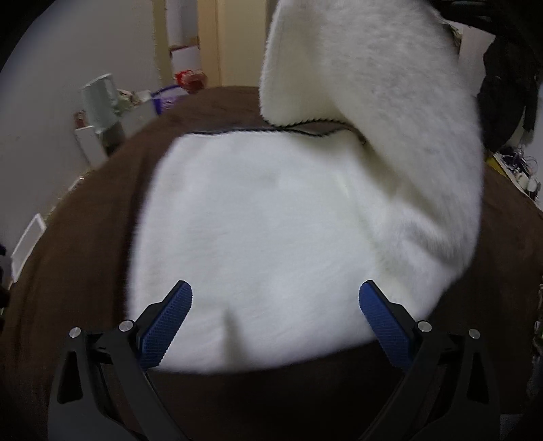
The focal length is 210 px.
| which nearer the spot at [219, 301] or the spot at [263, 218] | spot at [219, 301] |
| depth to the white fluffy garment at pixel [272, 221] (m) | 0.18 |
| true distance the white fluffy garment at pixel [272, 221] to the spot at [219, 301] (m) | 0.08 |
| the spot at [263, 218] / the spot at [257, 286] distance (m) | 0.06 |
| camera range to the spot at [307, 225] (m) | 0.18 |
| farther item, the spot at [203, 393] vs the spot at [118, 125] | spot at [118, 125] |
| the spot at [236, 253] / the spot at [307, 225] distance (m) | 0.07 |
